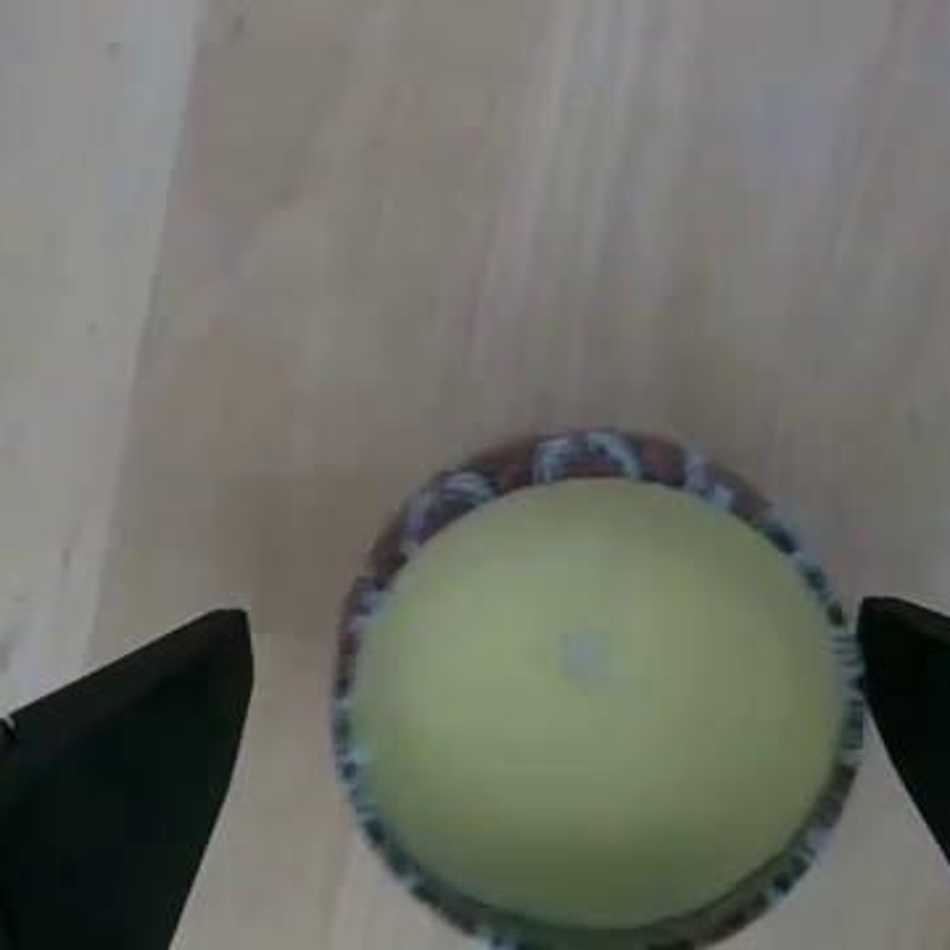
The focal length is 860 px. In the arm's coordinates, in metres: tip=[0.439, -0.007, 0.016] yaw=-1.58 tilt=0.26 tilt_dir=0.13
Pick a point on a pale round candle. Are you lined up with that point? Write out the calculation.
Pale round candle: pixel (600, 695)
Going straight down, the gripper lands at: (547, 632)
Gap right in the picture ≈ 0.005 m
Gap up in the picture ≈ -0.004 m
Picture right, in the arm's axes = (cos(yaw), sin(yaw)) = (cos(-1.58), sin(-1.58)) = (-0.009, -1.000)
Picture up, in the arm's axes = (-sin(yaw), cos(yaw)) = (1.000, -0.009)
Move = gap right × picture right + gap up × picture up = 0.005 × (-0.009, -1.000) + (-0.004) × (1.000, -0.009) = (-0.004, -0.005) m
New position = tip + move = (0.439, -0.007) + (-0.004, -0.005) = (0.435, -0.012) m
Distance to move = √((-0.004)² + (-0.005)²) = 0.006 m
Lined up (within 0.02 m)? 0.006 < 0.02, so yes
